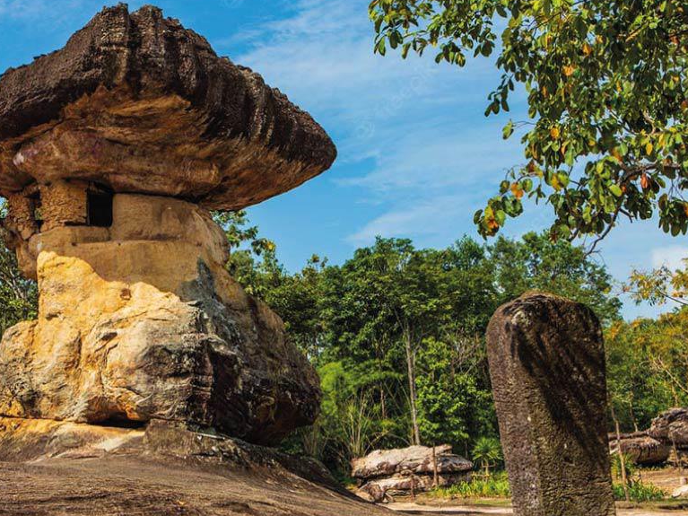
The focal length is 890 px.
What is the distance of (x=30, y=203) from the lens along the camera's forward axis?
13.6m

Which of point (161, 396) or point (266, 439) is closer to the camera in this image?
point (161, 396)

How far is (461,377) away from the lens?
31.0 metres

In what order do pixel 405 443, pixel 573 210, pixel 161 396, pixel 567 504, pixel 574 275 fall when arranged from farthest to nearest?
pixel 574 275
pixel 405 443
pixel 161 396
pixel 573 210
pixel 567 504

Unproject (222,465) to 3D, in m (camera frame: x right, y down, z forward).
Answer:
(-1.49, 2.53, 10.78)

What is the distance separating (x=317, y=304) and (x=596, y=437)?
27.6 m

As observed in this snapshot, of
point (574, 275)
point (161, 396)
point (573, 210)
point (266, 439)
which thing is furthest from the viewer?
point (574, 275)

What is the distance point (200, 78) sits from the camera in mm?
11497

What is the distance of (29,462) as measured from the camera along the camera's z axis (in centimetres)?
1031

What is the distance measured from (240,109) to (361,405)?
64.4ft

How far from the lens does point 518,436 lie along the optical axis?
19.6ft

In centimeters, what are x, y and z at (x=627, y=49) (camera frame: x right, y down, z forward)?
(228, -168, 738)

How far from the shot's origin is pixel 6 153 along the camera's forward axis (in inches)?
494

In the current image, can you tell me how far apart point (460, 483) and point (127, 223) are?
1696cm

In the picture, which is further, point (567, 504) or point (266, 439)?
point (266, 439)

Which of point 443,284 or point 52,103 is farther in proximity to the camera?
point 443,284

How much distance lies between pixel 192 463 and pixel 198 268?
323 cm

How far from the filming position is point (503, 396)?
19.7 ft

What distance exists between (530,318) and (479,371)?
2770cm

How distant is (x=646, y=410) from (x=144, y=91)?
2981 cm

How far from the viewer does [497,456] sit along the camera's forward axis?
29.9 m

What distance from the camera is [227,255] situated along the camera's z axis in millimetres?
14248

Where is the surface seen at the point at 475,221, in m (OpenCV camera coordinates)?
(1.10, -0.31, 7.57)
